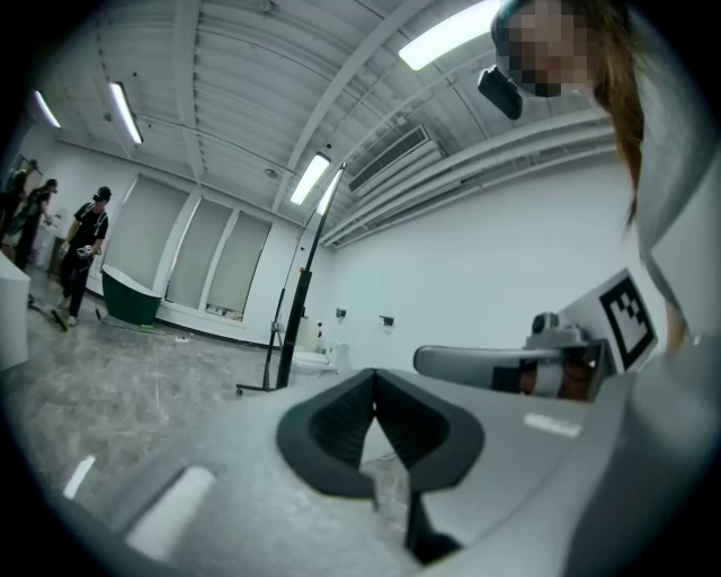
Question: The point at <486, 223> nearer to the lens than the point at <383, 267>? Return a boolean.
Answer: true

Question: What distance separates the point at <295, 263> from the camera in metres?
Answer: ~3.27 metres

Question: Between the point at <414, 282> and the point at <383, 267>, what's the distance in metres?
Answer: ~0.60 metres

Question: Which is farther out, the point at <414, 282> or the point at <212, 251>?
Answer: the point at <212, 251>

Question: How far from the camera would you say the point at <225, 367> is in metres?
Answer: ~1.54 metres

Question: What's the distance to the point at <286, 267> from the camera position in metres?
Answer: ~3.19 metres

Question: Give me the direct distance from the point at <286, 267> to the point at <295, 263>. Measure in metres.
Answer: ~0.20 metres

